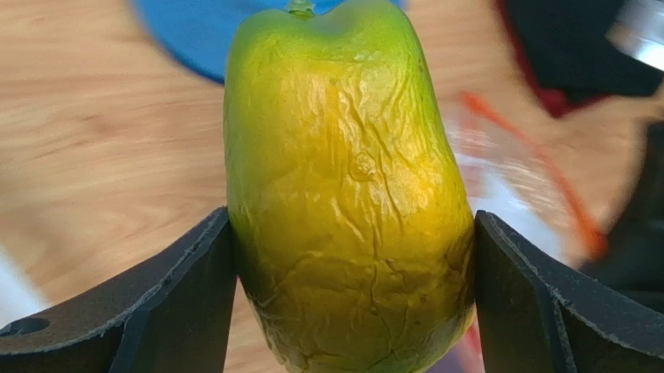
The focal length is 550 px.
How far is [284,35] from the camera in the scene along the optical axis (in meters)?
0.133

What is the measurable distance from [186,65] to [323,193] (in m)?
0.386

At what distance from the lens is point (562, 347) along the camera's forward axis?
0.268 ft

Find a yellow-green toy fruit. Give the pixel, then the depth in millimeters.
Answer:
(346, 194), 122 millimeters

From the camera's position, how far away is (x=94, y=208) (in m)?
0.433

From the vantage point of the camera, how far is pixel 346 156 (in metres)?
0.122

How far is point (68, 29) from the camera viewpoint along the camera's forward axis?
0.453 m

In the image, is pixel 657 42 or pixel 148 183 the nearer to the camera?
pixel 657 42

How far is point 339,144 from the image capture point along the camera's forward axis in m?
0.123

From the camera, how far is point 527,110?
1.846ft

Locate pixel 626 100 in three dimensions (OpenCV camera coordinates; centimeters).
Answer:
(33.4, -9.7, 60.3)

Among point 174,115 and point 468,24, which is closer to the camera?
point 174,115

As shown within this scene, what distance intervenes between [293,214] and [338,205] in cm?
1.0

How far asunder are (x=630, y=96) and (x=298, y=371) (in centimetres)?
57.9

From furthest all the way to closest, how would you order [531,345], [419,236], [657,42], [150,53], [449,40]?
[449,40]
[150,53]
[657,42]
[419,236]
[531,345]

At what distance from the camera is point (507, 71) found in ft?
1.855

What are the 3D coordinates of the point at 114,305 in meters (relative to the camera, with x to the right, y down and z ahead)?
(-0.033, 0.018, 0.086)

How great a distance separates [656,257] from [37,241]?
40.5 cm
